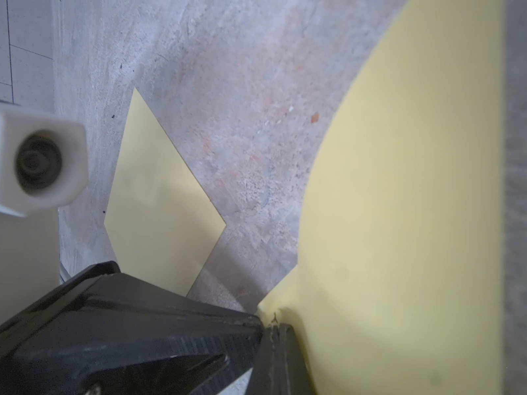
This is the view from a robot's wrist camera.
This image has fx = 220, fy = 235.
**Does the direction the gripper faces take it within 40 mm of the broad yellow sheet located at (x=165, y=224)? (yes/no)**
No.

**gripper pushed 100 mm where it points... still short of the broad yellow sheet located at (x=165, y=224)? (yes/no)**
No.

